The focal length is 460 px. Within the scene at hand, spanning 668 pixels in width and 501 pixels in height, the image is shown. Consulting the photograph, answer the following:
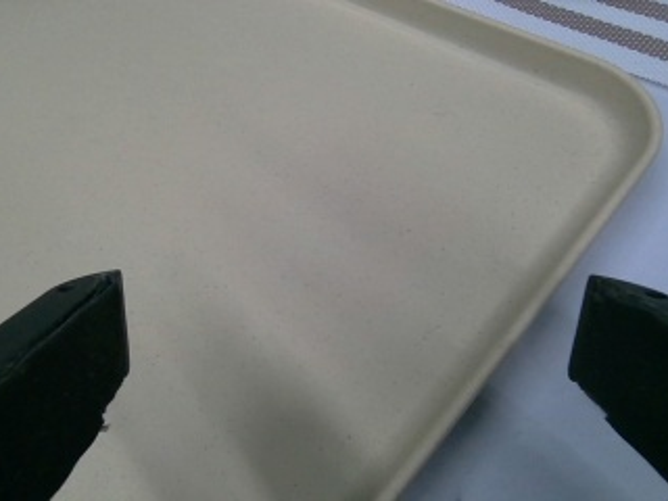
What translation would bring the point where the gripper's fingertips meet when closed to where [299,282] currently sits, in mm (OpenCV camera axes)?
(-12, 3, 27)

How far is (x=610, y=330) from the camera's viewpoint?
8.1 cm

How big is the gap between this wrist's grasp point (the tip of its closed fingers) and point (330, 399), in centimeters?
3.5

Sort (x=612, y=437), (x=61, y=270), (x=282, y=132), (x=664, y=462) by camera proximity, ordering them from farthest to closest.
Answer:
(x=282, y=132) → (x=61, y=270) → (x=612, y=437) → (x=664, y=462)

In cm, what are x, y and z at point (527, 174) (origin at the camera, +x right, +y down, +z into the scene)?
(6.3, -2.5, 15.3)

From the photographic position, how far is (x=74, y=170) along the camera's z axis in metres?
0.170

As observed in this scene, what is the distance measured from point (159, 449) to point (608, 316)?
4.29 inches

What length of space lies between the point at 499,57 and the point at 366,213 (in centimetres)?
8.6

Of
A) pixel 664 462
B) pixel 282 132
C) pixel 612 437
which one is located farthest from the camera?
pixel 282 132

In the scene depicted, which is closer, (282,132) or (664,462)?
(664,462)

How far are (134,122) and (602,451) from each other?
0.191m

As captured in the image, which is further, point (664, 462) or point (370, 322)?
point (370, 322)

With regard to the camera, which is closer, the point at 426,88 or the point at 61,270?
the point at 61,270

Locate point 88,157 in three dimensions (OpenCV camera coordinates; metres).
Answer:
(-0.097, -0.037, 0.173)

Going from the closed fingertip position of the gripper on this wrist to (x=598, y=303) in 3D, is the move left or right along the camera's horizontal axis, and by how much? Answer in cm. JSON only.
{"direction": "right", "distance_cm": 4.5}

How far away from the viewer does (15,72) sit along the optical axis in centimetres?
20.6

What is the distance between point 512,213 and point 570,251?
0.073 feet

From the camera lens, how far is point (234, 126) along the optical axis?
17.5cm

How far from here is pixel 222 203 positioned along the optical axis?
157 mm

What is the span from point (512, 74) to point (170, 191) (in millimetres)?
135

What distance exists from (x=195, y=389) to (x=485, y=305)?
0.280 feet

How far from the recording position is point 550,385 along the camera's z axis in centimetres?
12.3

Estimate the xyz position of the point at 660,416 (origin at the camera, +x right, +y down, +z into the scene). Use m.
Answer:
(0.050, 0.025, 0.073)

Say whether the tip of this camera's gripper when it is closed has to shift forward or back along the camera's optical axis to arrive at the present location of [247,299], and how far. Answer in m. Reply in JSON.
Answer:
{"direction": "forward", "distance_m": 0.025}

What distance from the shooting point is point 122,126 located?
180 mm

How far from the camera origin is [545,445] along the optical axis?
11.6 cm

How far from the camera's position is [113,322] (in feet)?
0.253
